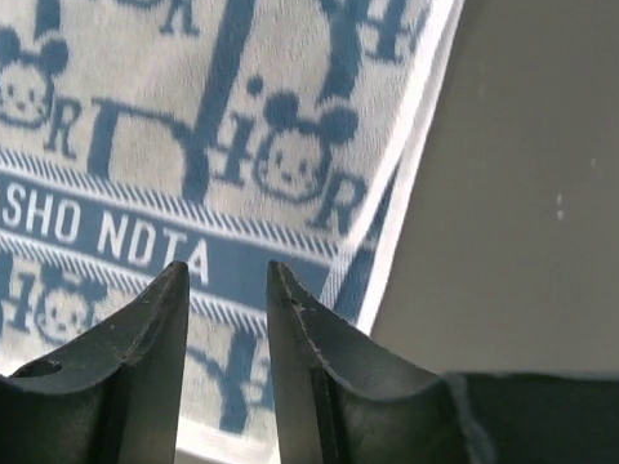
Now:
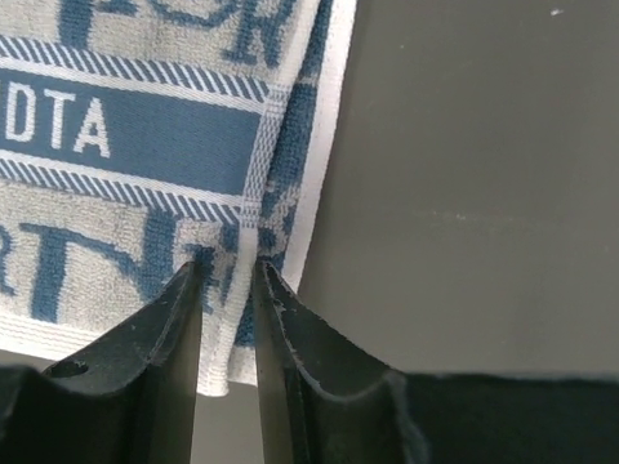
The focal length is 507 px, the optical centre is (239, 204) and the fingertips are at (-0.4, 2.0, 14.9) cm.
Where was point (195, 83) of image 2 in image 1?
[282, 239]
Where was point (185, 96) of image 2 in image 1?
[272, 247]
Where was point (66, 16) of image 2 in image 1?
[188, 179]
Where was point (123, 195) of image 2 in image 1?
[215, 313]
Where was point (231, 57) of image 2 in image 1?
[312, 224]
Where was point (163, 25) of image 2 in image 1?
[263, 196]
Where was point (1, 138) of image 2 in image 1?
[124, 259]
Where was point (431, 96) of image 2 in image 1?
[462, 265]
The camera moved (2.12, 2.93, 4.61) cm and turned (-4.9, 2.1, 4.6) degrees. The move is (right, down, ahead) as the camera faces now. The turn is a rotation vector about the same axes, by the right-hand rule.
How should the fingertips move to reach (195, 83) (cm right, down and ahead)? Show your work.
In image 1: (282, 239)
Lens distortion: small
Without the rotation = (282, 239) rotated by (4.9, -2.1, -4.6) degrees = (264, 193)
Disparity in y = 193 - 83 = 110 px
Pixels from centre = 193 - 204 = -11 px
Depth = (focal length * move down - pixels from centre * move ahead) / disparity = (507 * 2.93 - (-11) * 4.61) / 110 = (1485.51 - (-50.71)) / 110 = 1536.22 / 110 = 14.0 cm
Right of the camera = (x - centre x) * depth / focal length = (195 - 239) * 14.0 / 507 = -1.2 cm
Down from the camera = (y - centre y) * depth / focal length = (83 - 204) * 14.0 / 507 = -3.3 cm
From the fingertips = (right, down, depth) - fingertips = (-1.2, -3.3, 14.0) - (-0.4, 2.0, 14.9) = (-0.8, -5.3, -0.9) cm
Between the fingers? no
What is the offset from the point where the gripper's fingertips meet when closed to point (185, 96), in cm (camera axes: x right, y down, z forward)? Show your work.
In image 1: (272, 247)
Lens distortion: small
Without the rotation = (272, 247) rotated by (4.9, -2.1, -4.6) degrees = (255, 202)
Disparity in y = 202 - 96 = 106 px
Pixels from centre = 202 - 204 = -2 px
Depth = (focal length * move down - pixels from centre * move ahead) / disparity = (507 * 2.93 - (-2) * 4.61) / 106 = (1485.51 - (-9.22)) / 106 = 1494.73 / 106 = 14.1 cm
Right of the camera = (x - centre x) * depth / focal length = (185 - 239) * 14.1 / 507 = -1.5 cm
Down from the camera = (y - centre y) * depth / focal length = (96 - 204) * 14.1 / 507 = -3.0 cm
From the fingertips = (right, down, depth) - fingertips = (-1.5, -3.0, 14.1) - (-0.4, 2.0, 14.9) = (-1.1, -5.0, -0.8) cm
Between the fingers? no
